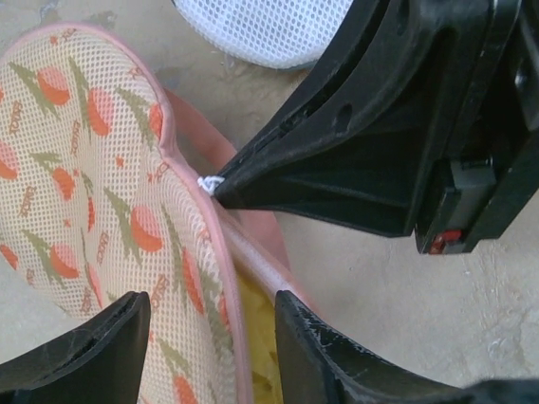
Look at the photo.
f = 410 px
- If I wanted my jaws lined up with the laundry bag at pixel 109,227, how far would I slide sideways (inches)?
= left: 2.4
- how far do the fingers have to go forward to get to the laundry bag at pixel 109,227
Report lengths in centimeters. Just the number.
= 7.2
